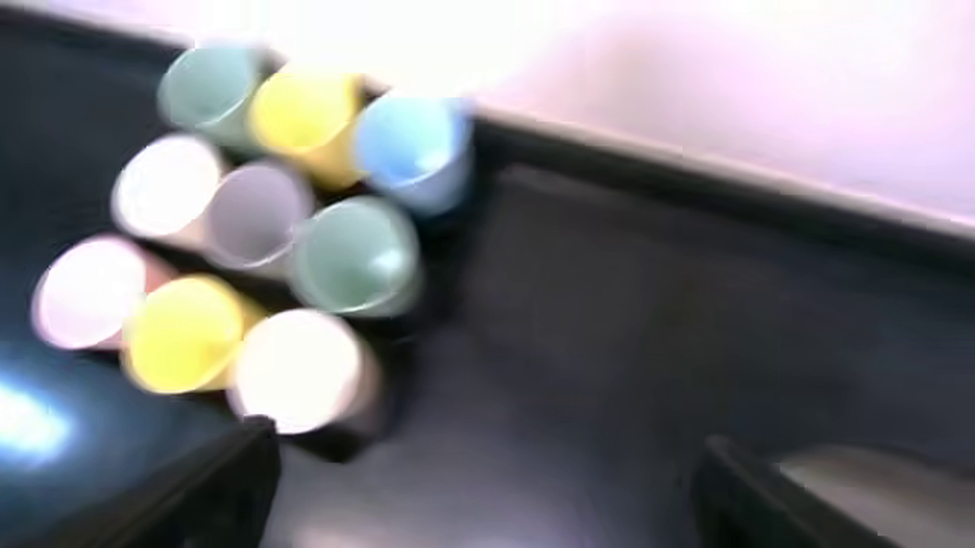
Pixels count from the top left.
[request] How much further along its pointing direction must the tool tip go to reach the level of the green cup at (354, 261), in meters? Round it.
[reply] Still 0.24 m.
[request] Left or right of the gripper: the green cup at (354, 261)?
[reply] Left, judging by the image.
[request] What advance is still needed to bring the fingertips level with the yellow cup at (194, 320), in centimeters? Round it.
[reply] 21 cm or so.
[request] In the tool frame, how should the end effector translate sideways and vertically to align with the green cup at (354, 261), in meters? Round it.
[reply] The alignment correction needed for the green cup at (354, 261) in the gripper's own frame is 0.09 m to the left and 0.08 m down.
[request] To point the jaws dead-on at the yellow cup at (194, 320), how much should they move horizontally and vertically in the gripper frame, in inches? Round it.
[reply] The in-plane displacement from the gripper axis to the yellow cup at (194, 320) amounts to 8 in to the left and 4 in down.
